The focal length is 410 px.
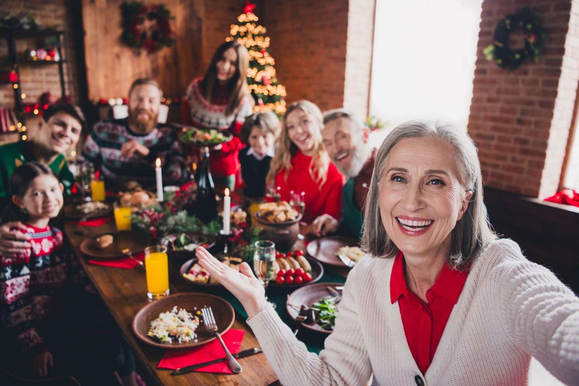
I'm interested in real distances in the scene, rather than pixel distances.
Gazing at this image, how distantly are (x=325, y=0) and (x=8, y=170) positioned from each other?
468 centimetres

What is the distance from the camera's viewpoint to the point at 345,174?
7.93 feet

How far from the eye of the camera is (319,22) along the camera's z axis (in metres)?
5.91

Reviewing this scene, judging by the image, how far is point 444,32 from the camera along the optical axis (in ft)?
16.0

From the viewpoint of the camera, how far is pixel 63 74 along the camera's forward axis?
5.35 m

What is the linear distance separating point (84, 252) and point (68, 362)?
1.55 ft

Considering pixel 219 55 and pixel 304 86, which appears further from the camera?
pixel 304 86

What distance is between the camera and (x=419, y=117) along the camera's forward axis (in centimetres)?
106

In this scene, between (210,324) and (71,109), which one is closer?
(210,324)

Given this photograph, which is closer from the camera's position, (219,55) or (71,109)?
(71,109)

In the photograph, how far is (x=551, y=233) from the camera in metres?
3.32

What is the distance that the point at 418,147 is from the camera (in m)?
1.02

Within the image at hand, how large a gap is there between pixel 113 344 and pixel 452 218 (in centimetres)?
164

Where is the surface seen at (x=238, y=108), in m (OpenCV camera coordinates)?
(-0.49, -0.81, 3.93)

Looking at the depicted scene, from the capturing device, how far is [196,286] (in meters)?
1.57

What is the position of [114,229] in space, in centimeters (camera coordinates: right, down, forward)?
(-95, 20, 223)

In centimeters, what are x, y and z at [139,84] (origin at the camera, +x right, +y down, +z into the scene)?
(-108, -78, 295)

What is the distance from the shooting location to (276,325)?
1.07 metres

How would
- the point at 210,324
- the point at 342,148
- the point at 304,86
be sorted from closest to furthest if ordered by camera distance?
the point at 210,324
the point at 342,148
the point at 304,86

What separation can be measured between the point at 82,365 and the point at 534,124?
12.1ft

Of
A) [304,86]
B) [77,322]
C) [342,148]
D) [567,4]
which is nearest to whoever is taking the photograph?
[77,322]

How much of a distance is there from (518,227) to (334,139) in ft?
7.13

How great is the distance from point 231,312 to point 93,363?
910 millimetres
